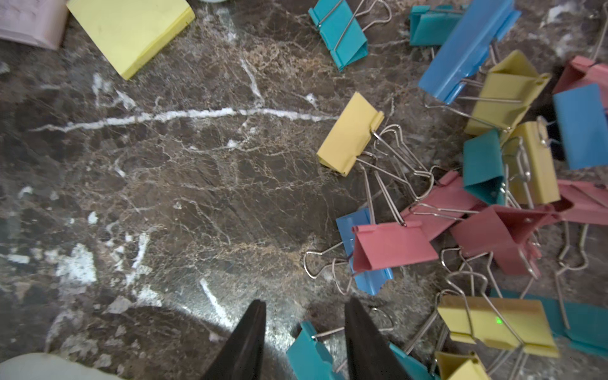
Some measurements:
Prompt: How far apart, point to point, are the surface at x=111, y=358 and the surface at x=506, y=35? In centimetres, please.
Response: That's roughly 39.1 cm.

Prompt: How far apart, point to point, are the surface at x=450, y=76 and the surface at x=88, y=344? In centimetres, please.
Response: That's roughly 31.3 cm.

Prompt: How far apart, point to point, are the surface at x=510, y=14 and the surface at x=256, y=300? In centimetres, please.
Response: That's roughly 19.2 cm.

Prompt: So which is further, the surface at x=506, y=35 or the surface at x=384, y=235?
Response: The surface at x=506, y=35 is deeper.

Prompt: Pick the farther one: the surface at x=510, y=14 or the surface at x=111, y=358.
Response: The surface at x=111, y=358, it's more distant.

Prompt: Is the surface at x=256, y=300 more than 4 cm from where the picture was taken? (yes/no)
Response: Yes

